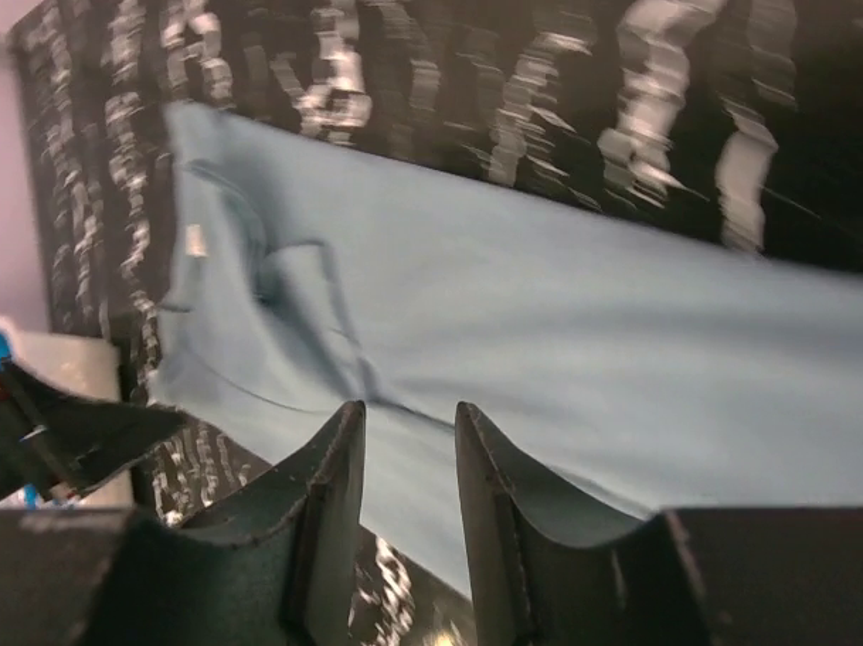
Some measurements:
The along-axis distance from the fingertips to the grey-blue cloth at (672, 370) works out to 3 inches.
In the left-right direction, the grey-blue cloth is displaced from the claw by 5 inches right.
